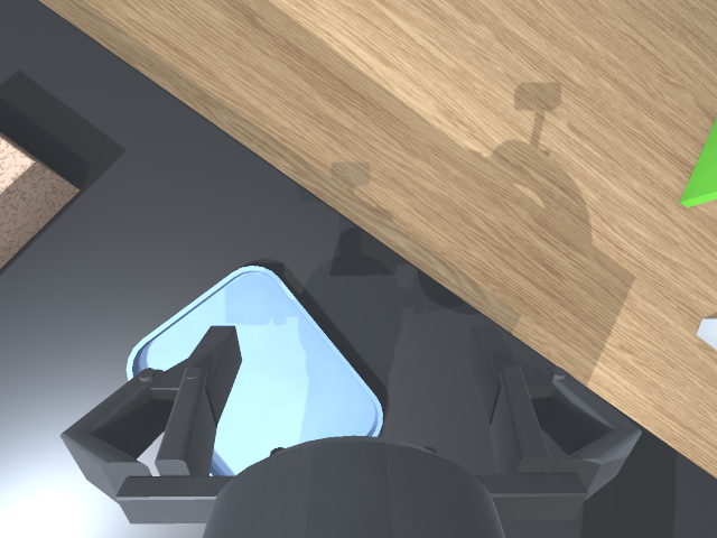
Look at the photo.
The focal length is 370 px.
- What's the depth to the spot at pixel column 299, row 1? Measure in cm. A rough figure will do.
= 113
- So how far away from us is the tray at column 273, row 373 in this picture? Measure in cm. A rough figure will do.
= 25
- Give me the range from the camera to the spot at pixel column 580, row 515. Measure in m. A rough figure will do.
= 0.29
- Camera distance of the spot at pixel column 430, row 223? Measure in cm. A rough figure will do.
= 112
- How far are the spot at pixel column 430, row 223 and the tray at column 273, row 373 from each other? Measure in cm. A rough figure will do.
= 93
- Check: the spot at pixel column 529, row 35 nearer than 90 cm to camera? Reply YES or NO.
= NO
